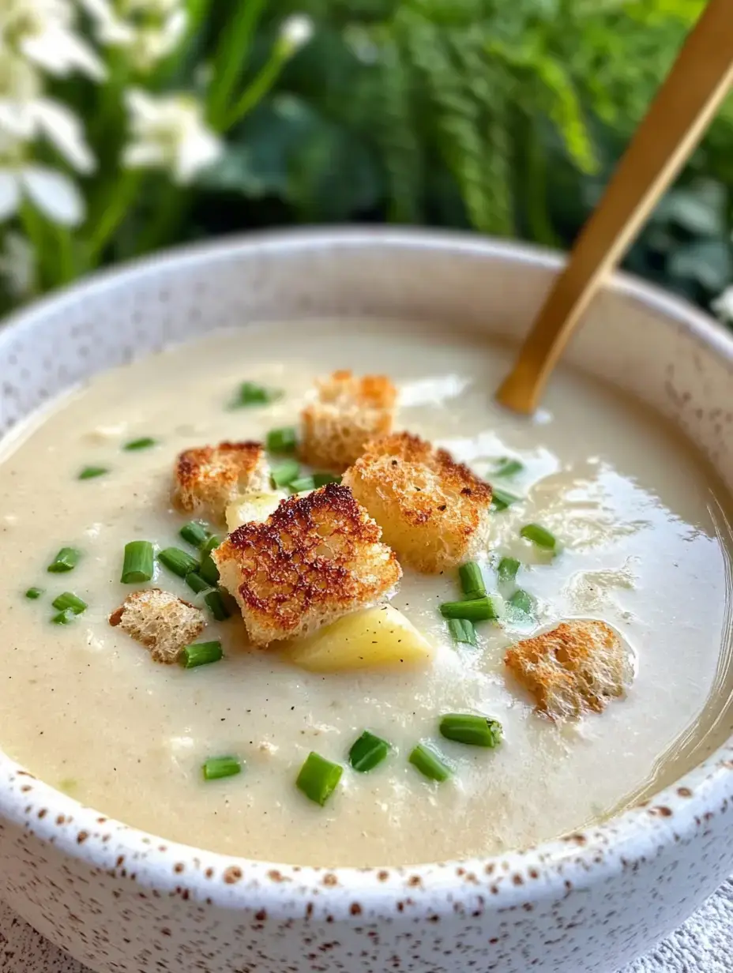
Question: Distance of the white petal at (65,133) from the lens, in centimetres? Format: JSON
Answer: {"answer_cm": 38.4}

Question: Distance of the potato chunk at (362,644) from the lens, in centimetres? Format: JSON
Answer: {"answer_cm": 26.4}

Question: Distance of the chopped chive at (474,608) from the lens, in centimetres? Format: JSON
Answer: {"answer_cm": 27.5}

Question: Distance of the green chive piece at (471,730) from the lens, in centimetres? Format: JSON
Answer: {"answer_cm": 25.6}

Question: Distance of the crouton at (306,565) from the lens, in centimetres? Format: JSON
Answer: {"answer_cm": 26.7}

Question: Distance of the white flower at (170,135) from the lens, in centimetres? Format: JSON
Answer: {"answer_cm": 40.5}

